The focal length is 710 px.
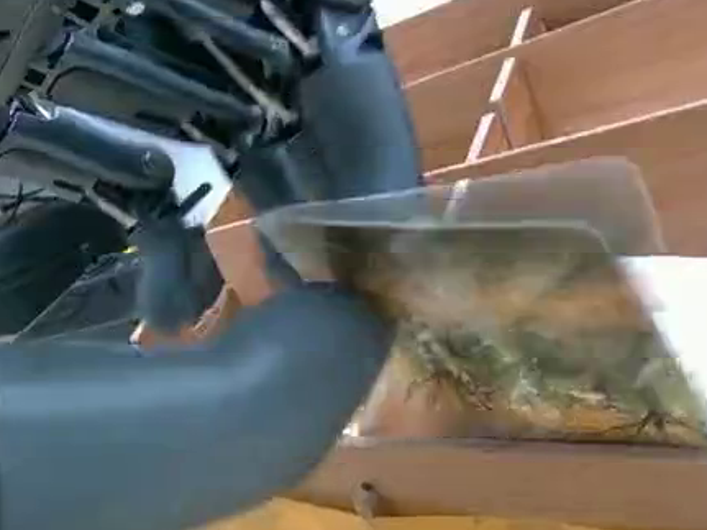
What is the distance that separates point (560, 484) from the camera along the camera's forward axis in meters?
0.108

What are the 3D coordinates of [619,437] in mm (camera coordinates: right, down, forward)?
(39, 25, 102)

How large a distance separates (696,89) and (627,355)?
12.6cm

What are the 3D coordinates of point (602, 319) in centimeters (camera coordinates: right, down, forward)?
(3.2, 0.7, 9.0)

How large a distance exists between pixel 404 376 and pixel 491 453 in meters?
0.019

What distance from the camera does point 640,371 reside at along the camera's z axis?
0.304ft

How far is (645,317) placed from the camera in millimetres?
86

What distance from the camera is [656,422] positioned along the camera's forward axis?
9.6 cm

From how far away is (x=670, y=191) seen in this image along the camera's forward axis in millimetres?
153

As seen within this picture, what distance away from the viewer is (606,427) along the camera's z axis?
10.2 cm

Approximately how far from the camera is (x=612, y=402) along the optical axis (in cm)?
9.8

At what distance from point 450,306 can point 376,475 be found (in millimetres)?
47

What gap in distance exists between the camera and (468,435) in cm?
11.8

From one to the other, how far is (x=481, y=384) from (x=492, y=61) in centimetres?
13.1

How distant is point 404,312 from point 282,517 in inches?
2.83

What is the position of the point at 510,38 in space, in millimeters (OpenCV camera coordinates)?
(51, -73, 234)

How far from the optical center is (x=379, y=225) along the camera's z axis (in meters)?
0.096

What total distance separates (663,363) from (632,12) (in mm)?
131
